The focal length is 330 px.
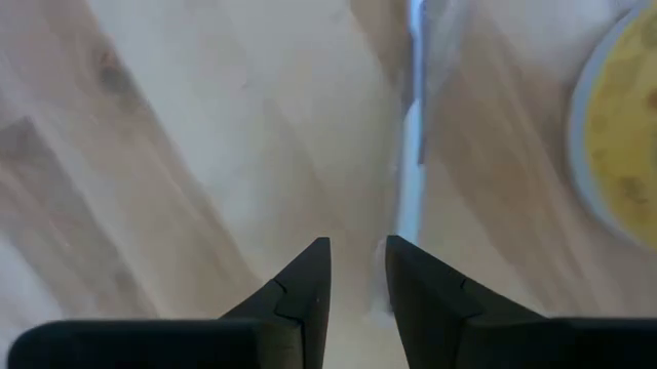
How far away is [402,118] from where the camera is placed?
0.435 feet

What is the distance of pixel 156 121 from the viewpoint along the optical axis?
0.131 m

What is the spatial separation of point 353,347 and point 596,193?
12.0 centimetres

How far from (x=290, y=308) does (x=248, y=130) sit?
87 millimetres

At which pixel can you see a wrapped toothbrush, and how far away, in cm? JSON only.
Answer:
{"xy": [412, 154], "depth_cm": 13.3}

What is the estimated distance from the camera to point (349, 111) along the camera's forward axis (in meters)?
0.132

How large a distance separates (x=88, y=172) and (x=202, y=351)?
0.425 ft

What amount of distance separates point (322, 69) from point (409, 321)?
9.5cm

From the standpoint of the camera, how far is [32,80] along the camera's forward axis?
0.421 ft

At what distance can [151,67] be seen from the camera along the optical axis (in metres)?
0.129

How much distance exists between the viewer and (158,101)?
130 mm

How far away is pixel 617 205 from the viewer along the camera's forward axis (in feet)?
0.425

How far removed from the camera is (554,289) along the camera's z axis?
0.141 m

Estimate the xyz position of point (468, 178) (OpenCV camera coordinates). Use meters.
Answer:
(0.056, -0.004, 0.135)

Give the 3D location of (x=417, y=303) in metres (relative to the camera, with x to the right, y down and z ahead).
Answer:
(0.021, 0.028, 0.079)
